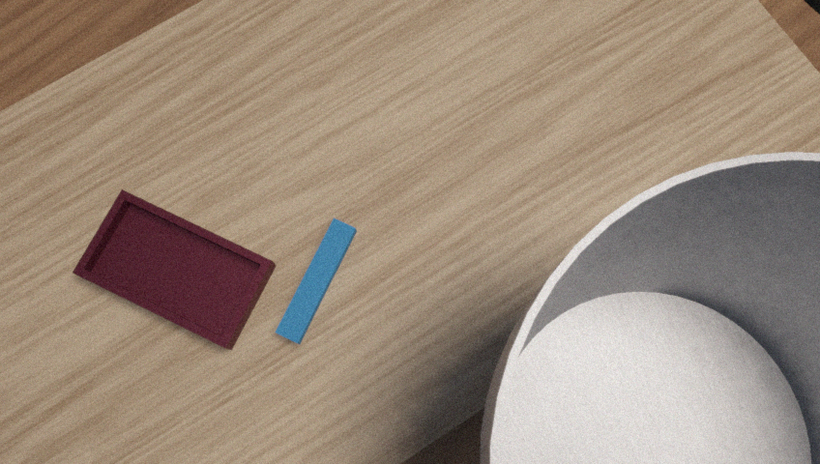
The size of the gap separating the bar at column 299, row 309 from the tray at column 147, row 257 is 1.6cm.
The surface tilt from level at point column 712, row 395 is 0 degrees.
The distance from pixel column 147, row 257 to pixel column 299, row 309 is 7.9cm.
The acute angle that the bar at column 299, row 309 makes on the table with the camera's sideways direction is 65 degrees.
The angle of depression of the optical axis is 76 degrees.
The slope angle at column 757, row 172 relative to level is 89 degrees.
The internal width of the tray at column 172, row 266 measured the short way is 3.7cm.
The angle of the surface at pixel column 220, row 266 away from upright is 90 degrees.
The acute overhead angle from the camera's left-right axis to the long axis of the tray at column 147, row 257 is 25 degrees.
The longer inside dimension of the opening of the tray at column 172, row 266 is 7.4cm.
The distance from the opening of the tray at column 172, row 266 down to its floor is 0.8cm.
